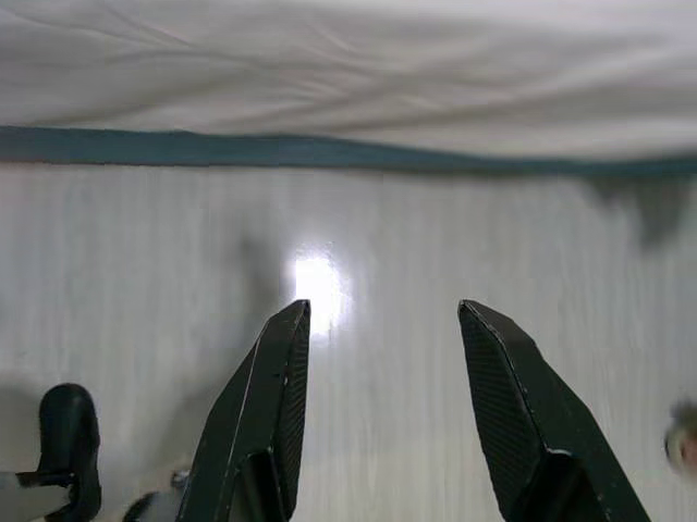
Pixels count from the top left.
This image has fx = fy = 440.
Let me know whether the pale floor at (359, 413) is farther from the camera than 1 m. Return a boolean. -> False
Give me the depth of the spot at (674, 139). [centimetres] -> 39.7 cm
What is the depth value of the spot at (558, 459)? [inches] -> 2.6 in
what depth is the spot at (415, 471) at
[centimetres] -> 66.0 cm
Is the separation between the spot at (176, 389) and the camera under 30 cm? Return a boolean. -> False
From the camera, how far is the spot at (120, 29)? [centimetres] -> 26.7 cm
